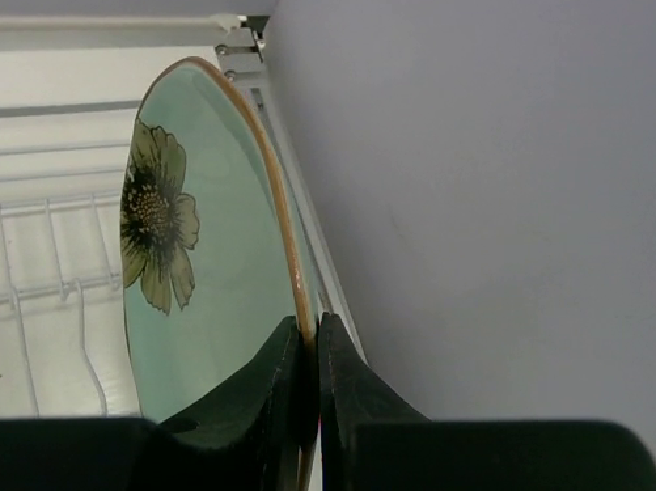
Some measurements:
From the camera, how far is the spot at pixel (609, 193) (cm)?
The spot at pixel (609, 193) sits about 25.5 cm away.
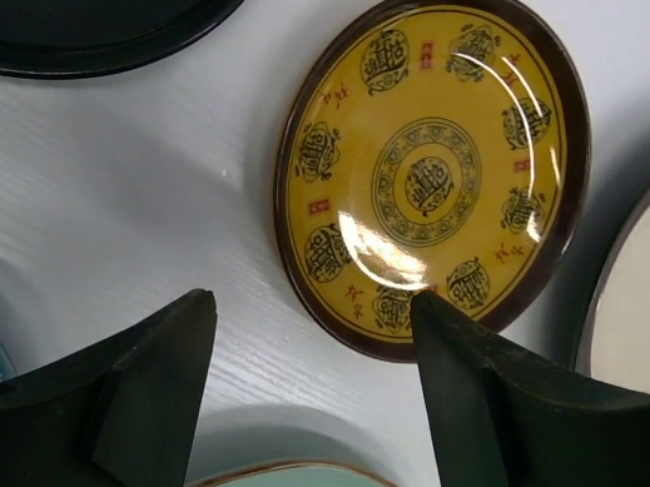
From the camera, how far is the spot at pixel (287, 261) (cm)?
The spot at pixel (287, 261) sits about 17.5 cm away.
